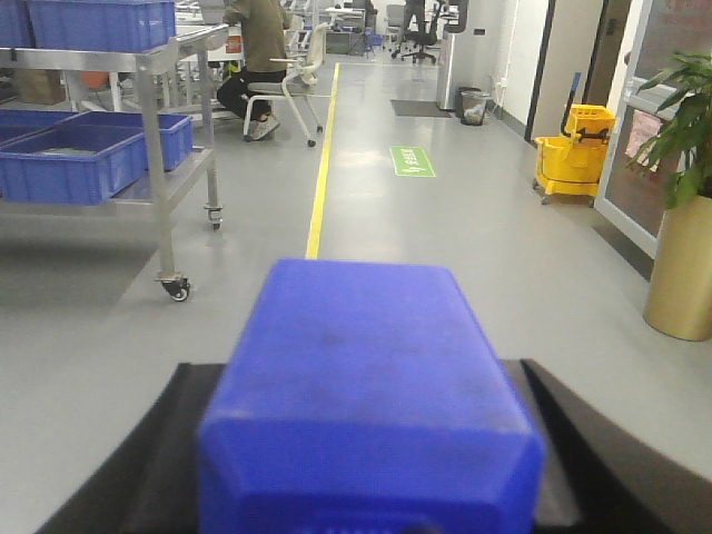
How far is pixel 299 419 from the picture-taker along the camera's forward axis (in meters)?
0.072

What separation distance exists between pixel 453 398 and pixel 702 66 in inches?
76.84

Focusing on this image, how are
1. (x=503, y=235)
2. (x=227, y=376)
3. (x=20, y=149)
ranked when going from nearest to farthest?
(x=227, y=376)
(x=20, y=149)
(x=503, y=235)

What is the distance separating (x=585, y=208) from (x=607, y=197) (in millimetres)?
394

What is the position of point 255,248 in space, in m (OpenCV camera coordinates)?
(-0.447, -0.002, 2.454)

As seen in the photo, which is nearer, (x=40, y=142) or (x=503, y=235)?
(x=40, y=142)

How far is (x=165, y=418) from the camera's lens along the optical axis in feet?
0.285

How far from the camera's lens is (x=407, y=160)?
389.1 centimetres

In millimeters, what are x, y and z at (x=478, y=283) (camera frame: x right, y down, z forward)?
(516, 143, 2302)

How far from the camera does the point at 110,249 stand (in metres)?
2.396

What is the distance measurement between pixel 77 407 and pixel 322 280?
1672 mm

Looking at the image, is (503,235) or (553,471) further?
(503,235)

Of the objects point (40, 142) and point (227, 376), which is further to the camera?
point (40, 142)

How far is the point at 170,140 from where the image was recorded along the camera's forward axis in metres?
2.129

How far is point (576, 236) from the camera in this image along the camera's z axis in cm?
279.2

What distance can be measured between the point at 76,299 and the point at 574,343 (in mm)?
1786

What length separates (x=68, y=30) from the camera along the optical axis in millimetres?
1584

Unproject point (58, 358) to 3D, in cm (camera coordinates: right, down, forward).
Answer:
(-91.8, 34.0, 171.7)

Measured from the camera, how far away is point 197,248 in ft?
7.995

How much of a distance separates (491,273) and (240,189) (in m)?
1.505

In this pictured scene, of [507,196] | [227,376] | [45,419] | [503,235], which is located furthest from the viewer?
[507,196]

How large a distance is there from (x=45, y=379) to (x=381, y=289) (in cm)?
182.2

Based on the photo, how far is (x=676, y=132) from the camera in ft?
5.821
